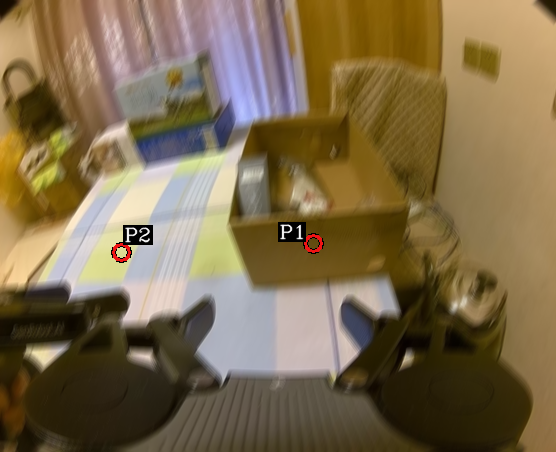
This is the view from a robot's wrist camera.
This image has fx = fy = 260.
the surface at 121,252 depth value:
0.49 m
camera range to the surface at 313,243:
0.31 m
